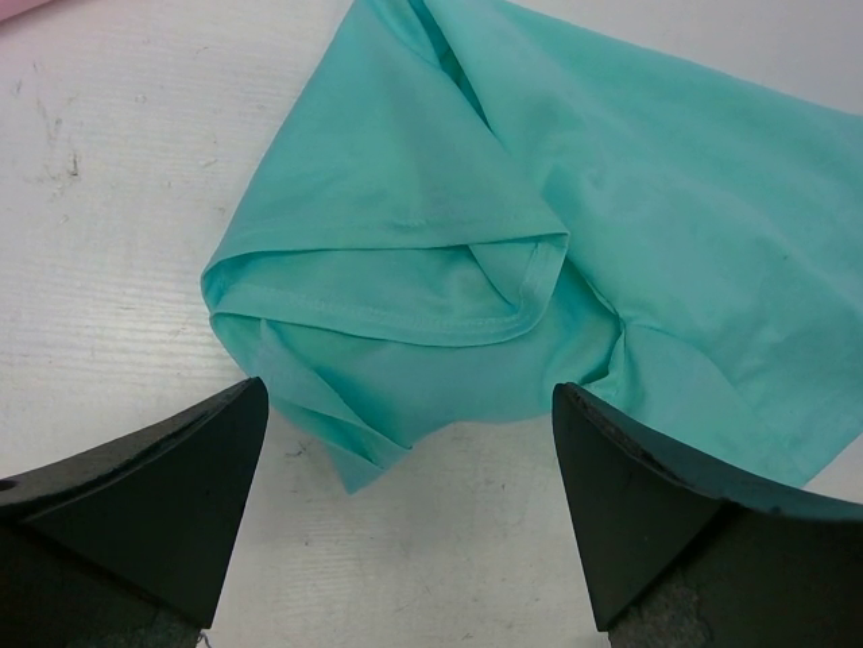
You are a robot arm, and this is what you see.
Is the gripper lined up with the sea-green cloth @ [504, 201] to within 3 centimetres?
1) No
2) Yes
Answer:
1
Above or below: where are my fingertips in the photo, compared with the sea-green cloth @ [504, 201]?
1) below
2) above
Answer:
1
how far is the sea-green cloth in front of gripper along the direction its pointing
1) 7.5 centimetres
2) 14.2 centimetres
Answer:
2
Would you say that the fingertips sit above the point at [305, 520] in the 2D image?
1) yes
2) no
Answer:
1
